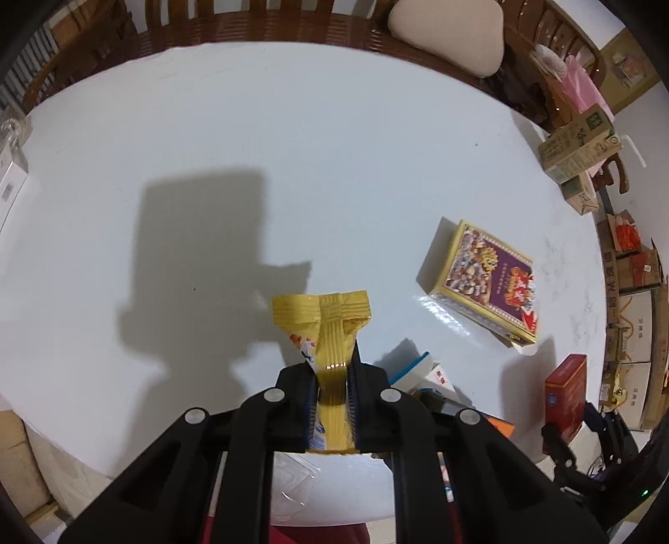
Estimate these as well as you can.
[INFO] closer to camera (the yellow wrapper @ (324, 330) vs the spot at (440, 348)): The yellow wrapper @ (324, 330).
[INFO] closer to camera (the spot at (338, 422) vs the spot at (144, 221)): The spot at (338, 422).
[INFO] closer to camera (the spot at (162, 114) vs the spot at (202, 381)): The spot at (202, 381).
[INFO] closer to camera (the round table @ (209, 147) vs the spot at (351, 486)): The spot at (351, 486).
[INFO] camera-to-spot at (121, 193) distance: 0.144 meters.
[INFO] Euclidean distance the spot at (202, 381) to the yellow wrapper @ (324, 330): 0.101 meters.
